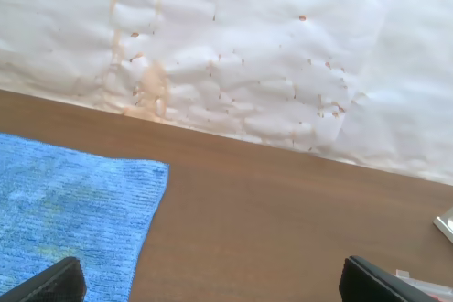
jaw tips to the blue cloth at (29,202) forward along the approach axis = 8 in.
L/R of the blue cloth w.r.t. gripper = Left.
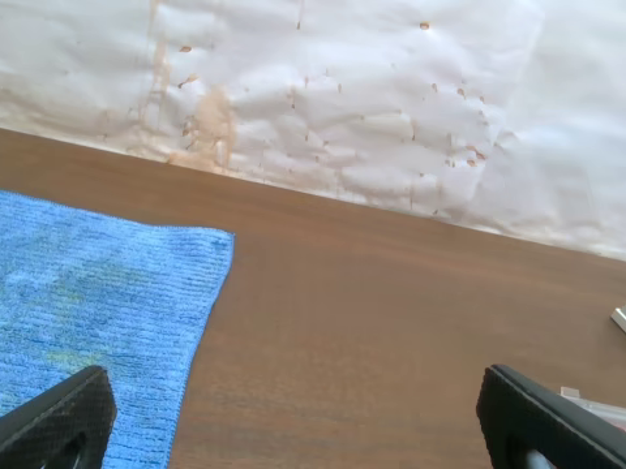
jaw tips to the blue cloth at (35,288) forward along the approach axis = 8 in.
L/R of the blue cloth w.r.t. gripper = Left.
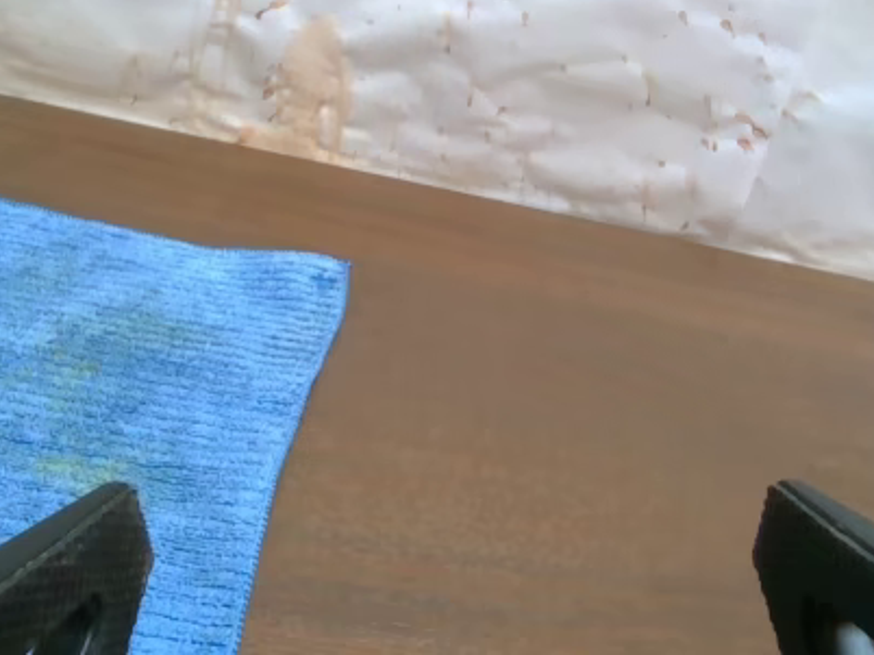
jaw tips to the blue cloth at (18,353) forward along the approach axis = 8 in.
L/R of the blue cloth w.r.t. gripper = Left.
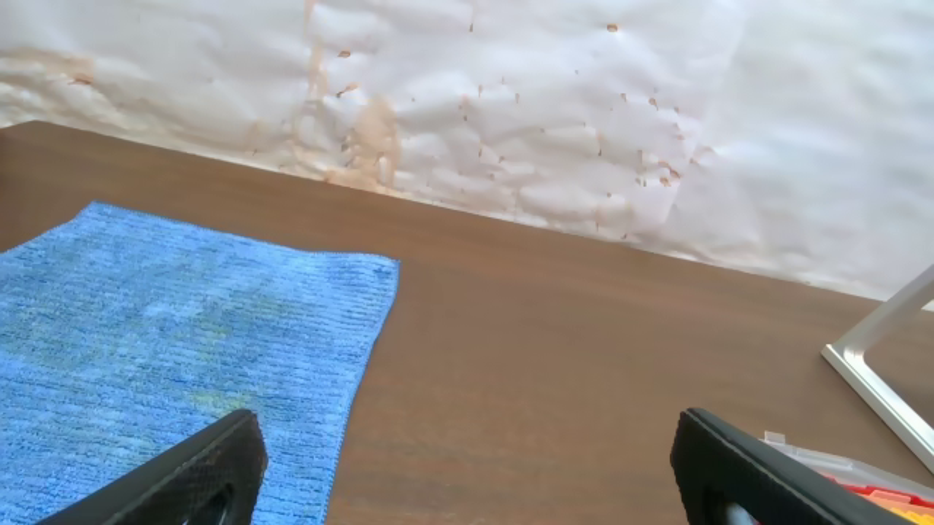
jaw tips to the blue cloth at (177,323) forward along the approach axis = 8 in.
L/R of the blue cloth w.r.t. gripper = Left.
